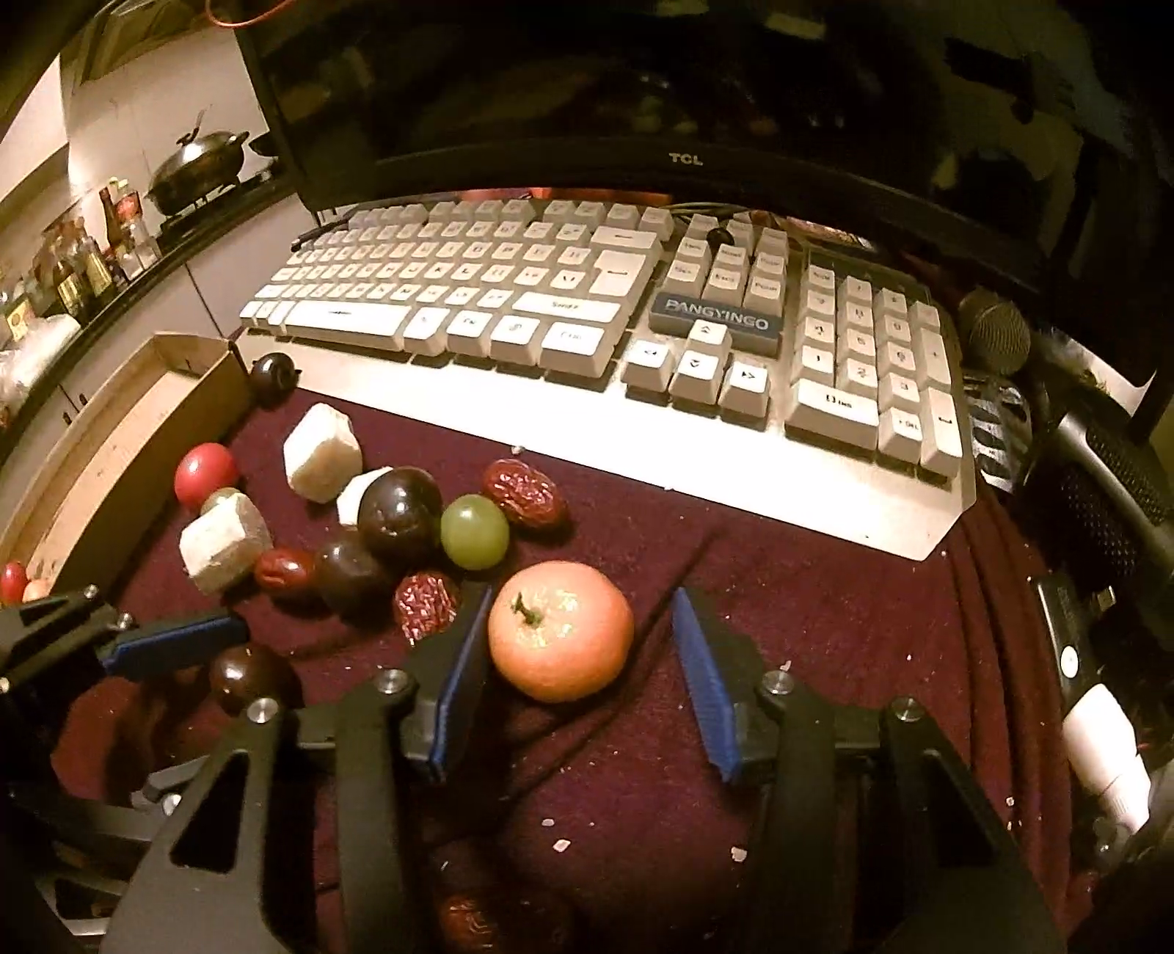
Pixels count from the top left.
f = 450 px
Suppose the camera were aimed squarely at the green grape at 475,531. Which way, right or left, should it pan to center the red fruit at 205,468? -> left
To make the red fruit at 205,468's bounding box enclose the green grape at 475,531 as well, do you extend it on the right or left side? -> right
